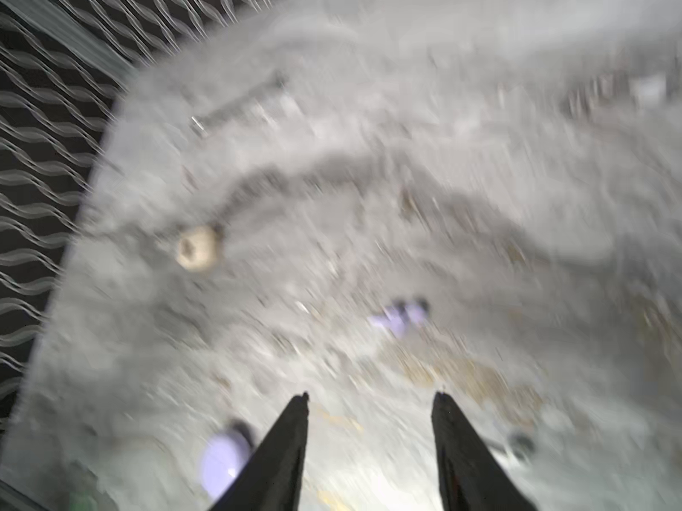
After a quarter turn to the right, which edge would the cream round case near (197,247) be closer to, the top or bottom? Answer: Top
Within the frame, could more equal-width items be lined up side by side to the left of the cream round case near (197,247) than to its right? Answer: No
